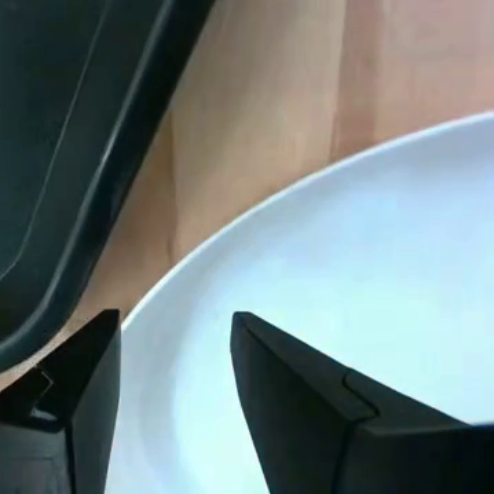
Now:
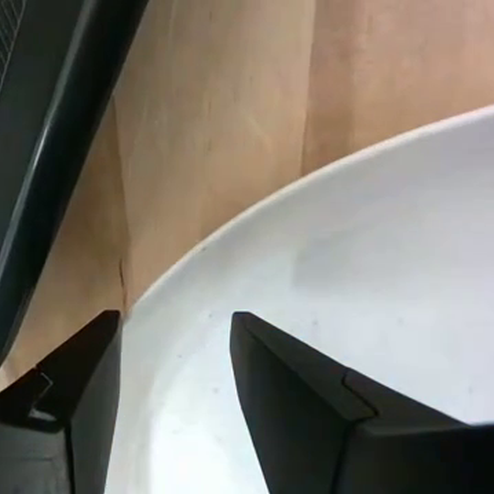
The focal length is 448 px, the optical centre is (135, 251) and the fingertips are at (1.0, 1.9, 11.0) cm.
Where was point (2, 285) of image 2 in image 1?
[68, 265]
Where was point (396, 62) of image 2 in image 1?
[416, 68]
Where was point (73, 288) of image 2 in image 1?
[127, 260]
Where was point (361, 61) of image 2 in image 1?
[383, 68]
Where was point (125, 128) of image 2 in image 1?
[179, 126]
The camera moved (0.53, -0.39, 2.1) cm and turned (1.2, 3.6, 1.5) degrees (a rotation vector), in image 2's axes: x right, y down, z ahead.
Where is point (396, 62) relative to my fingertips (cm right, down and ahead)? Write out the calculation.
In image 1: (416, 68)
Lens distortion: small
Without the rotation = (416, 68) rotated by (-1.2, -3.6, -1.5) degrees = (372, 79)
Shift in x = 372 − 396 = -24 px
Pixels from centre = 372 − 135 = 237 px
Depth = (focal length × move right − pixels from centre × move ahead) ÷ shift = (448 × 0.53 − 237 × 2.1) ÷ (-24) = (237.44 − 497.7) ÷ (-24) = -260.26 ÷ (-24) = 10.8 cm
Right of the camera = (x − centre x) × depth ÷ focal length = (396 − 135) × 10.8 ÷ 448 = 6.3 cm
Down from the camera = (y − centre y) × depth ÷ focal length = (62 − 251) × 10.8 ÷ 448 = -4.6 cm
From the fingertips = (right, down, depth) − fingertips = (6.3, -4.6, 10.8) − (1.0, 1.9, 11.0) = (5.3, -6.5, -0.2) cm
Would the fingertips close on that exact spot? no
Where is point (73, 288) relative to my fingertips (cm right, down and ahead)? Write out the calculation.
In image 1: (127, 260)
Lens distortion: small
Without the rotation = (127, 260) rotated by (-1.2, -3.6, -1.5) degrees = (99, 270)
Shift in x = 99 − 73 = 26 px
Pixels from centre = 99 − 135 = -36 px
Depth = (focal length × move right − pixels from centre × move ahead) ÷ shift = (448 × 0.53 − (-36) × 2.1) ÷ 26 = (237.44 − (-75.6)) ÷ 26 = 313.04 ÷ 26 = 12.0 cm
Right of the camera = (x − centre x) × depth ÷ focal length = (73 − 135) × 12.0 ÷ 448 = -1.7 cm
Down from the camera = (y − centre y) × depth ÷ focal length = (288 − 251) × 12.0 ÷ 448 = 1.0 cm
From the fingertips = (right, down, depth) − fingertips = (-1.7, 1.0, 12.0) − (1.0, 1.9, 11.0) = (-2.7, -0.9, 1.0) cm
Would the fingertips close on that exact spot? maybe
